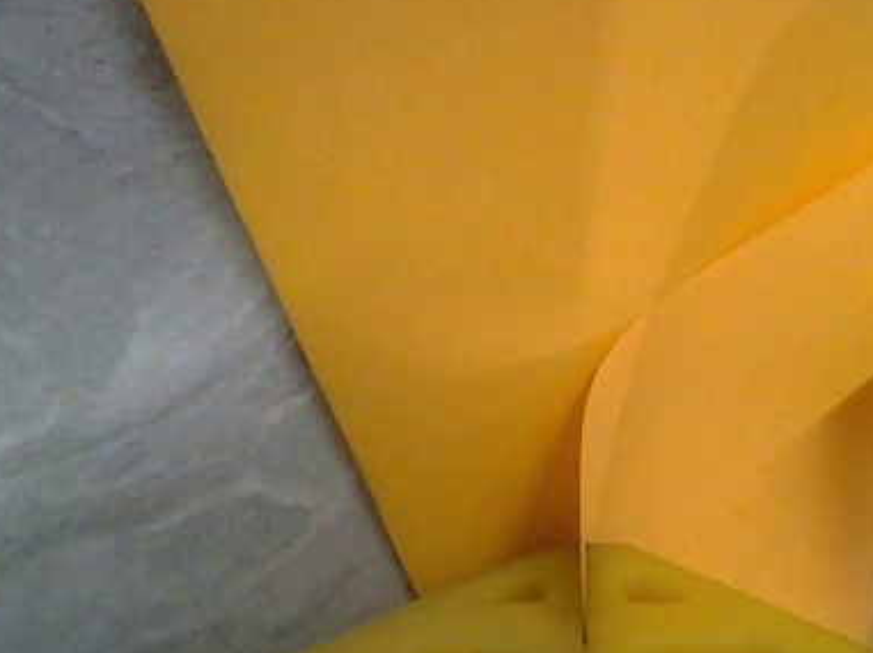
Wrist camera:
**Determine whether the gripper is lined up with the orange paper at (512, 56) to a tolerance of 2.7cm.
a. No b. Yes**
a

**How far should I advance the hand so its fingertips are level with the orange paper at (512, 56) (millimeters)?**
16mm

